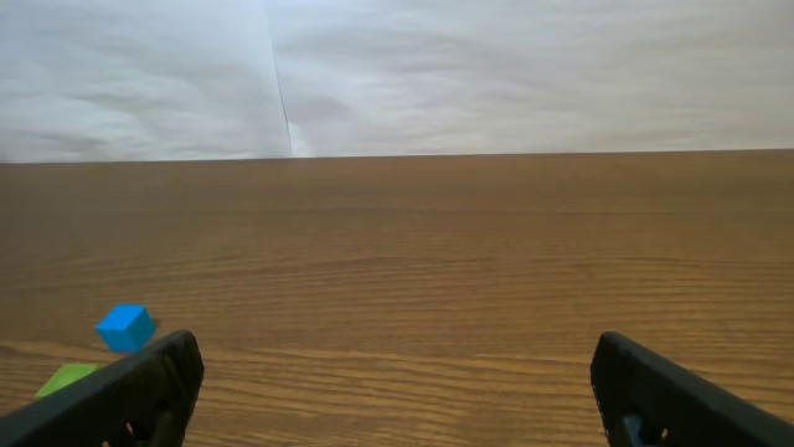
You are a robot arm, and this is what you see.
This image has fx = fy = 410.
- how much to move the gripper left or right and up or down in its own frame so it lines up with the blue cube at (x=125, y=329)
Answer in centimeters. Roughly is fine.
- Move 22 centimeters left and 15 centimeters down.
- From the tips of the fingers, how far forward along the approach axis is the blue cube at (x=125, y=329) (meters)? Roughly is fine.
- I'd say 0.16 meters.
